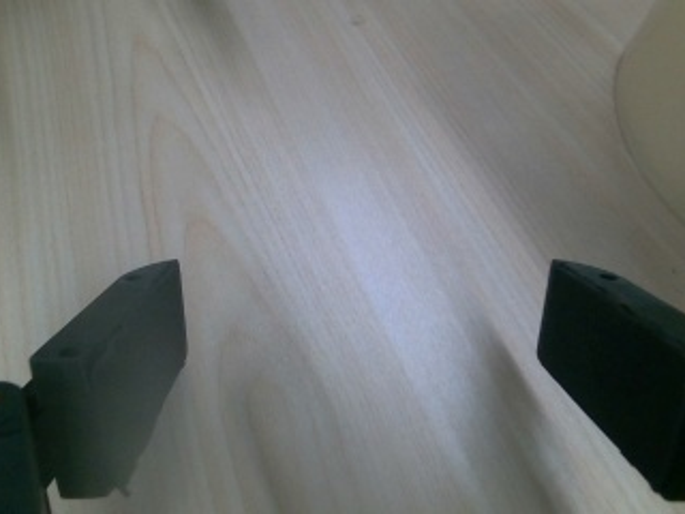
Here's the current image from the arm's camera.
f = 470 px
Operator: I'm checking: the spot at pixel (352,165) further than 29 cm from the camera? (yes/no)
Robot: no
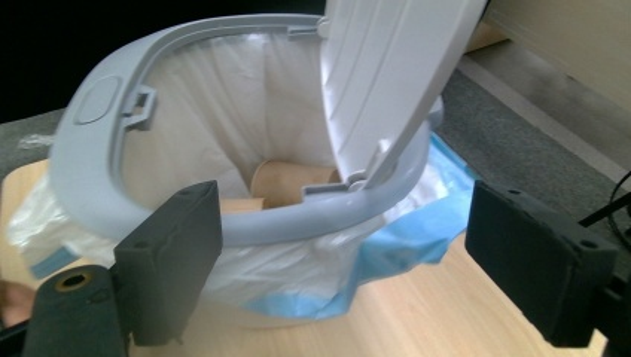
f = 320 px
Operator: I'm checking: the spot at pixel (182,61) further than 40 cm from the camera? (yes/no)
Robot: no
